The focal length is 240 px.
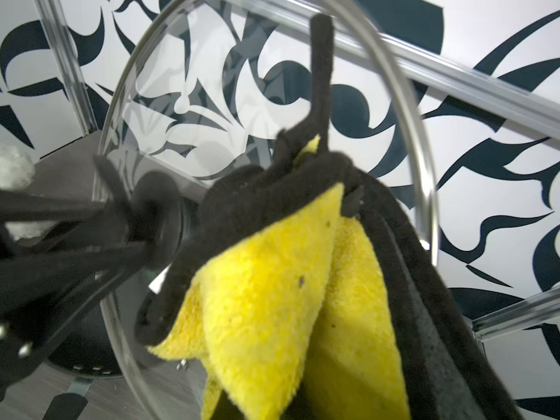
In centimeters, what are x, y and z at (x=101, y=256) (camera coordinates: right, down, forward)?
(-8.4, 2.0, 10.6)

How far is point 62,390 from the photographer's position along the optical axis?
12.52 inches

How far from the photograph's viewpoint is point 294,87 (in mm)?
435

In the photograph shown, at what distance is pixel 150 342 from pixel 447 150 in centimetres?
49.2

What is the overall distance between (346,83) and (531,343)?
63.6 cm

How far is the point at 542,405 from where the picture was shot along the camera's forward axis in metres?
0.463

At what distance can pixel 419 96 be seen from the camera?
0.381 meters

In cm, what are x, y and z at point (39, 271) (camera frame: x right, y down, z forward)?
(-9.4, 2.3, 8.7)

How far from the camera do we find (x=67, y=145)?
1.948 ft

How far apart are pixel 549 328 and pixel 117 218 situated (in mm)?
775

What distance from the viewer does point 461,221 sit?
0.474 meters

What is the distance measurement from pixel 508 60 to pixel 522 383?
1.904ft

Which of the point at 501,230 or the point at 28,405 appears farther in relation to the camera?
the point at 501,230

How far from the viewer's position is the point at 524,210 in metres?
0.426

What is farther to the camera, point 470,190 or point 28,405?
point 470,190

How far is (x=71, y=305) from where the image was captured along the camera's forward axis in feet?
0.356

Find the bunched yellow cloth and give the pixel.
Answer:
(275, 290)

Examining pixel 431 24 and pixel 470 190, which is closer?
pixel 431 24
